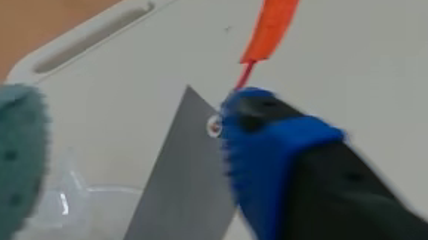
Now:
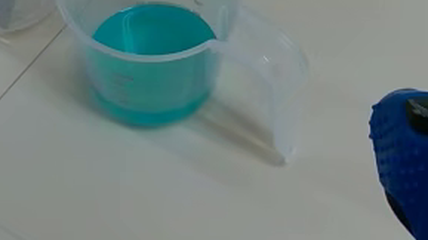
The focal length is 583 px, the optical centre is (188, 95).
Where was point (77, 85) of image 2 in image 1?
out of view
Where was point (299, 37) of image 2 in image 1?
out of view
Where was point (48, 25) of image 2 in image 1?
out of view
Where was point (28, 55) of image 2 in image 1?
out of view
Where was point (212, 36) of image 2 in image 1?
out of view
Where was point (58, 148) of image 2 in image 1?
out of view
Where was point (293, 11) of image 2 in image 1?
out of view
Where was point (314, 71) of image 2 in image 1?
out of view
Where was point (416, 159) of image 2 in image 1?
on the gripper
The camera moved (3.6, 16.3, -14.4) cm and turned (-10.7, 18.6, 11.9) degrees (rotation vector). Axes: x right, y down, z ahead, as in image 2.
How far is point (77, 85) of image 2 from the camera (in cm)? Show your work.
In image 1: out of view, so can't triangulate
Depth by eye ≈ 36.4 cm
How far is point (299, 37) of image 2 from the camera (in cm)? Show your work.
In image 1: out of view, so can't triangulate
Depth by eye ≈ 38.7 cm
